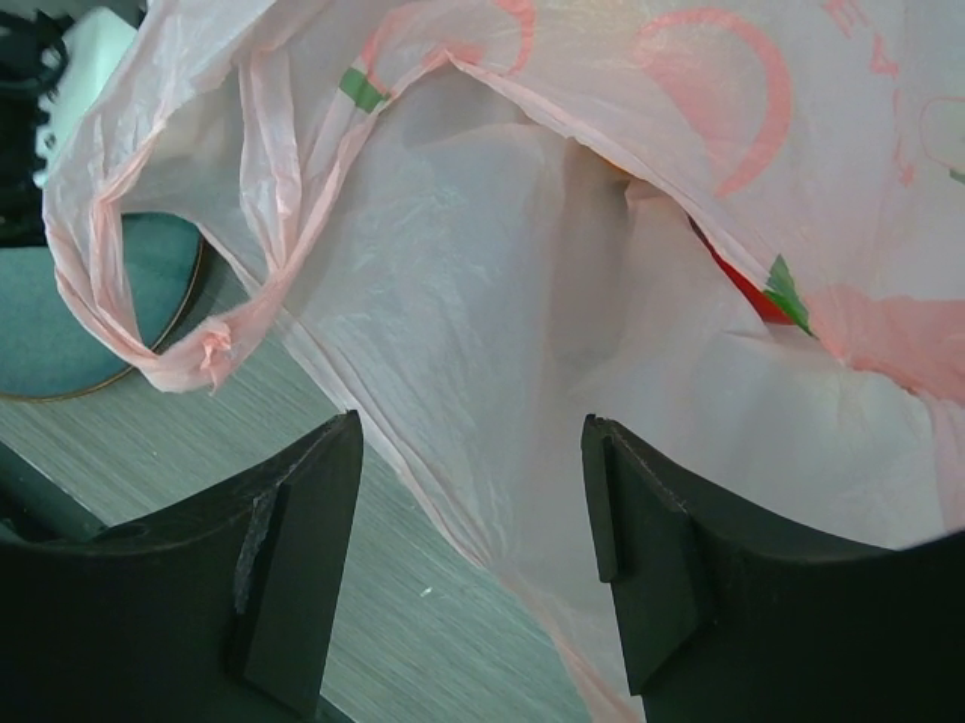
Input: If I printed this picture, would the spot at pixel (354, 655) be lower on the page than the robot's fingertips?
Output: yes
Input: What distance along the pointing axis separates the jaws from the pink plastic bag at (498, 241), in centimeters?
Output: approximately 9.1 cm
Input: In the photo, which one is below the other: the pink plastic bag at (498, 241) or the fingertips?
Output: the fingertips
